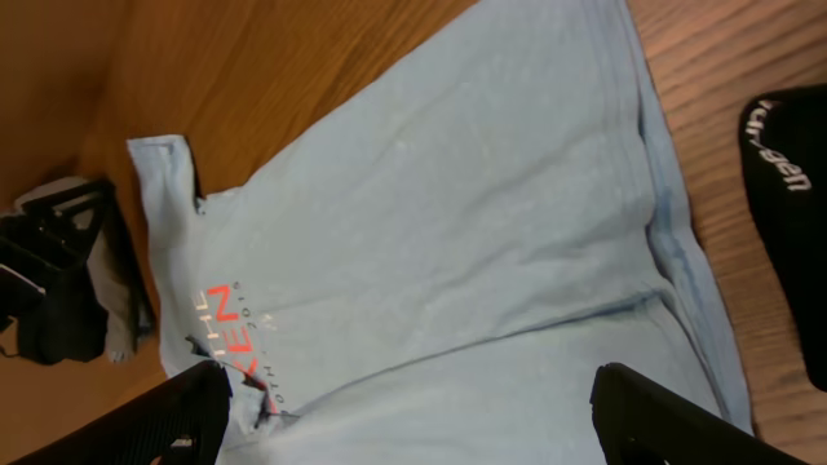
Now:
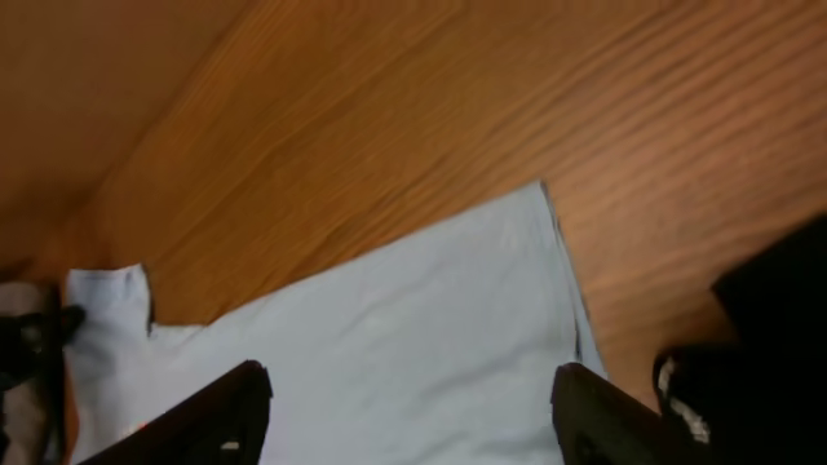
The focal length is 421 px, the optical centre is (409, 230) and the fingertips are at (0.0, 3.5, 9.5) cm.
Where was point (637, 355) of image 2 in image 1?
[718, 117]
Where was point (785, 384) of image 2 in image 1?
out of view
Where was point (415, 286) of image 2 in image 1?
[446, 93]
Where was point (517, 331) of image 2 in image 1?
[567, 120]
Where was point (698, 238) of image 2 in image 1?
out of view
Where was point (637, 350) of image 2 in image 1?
[718, 112]
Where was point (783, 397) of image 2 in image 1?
out of view
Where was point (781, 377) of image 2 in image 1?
out of view
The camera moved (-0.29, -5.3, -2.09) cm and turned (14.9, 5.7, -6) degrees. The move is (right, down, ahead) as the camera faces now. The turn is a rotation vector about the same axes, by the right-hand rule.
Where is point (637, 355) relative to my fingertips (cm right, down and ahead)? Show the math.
In image 1: (718, 117)
Lens distortion: small
With the camera's turn undone = (718, 117) rotated by (-14.9, -5.7, 6) degrees = (655, 260)
Shift in y = 260 - 355 = -95 px
Pixels from centre = 260 - 230 = 30 px
Depth = (focal length * move down - pixels from centre * move ahead) / shift = (421 * (-5.3) - 30 * (-2.09)) / (-95) = (-2231.3 - (-62.7)) / (-95) = -2168.6 / (-95) = 22.8 cm
Right of the camera ~ 12.5 cm
Down from the camera ~ 6.8 cm
From the fingertips = (right, down, depth) - fingertips = (12.5, 6.8, 22.8) - (0.0, 3.5, 9.5) = (12.5, 3.3, 13.3) cm
Would closing now pinch that exact spot? no
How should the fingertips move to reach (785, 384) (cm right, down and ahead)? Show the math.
In image 1: out of view, so can't triangulate
Estimated depth ~ 18.7 cm
Right of the camera ~ 16.9 cm
Down from the camera ~ 6.9 cm
From the fingertips = (right, down, depth) - fingertips = (16.9, 6.9, 18.7) - (0.0, 3.5, 9.5) = (16.9, 3.4, 9.2) cm
Would closing now pinch that exact spot? no
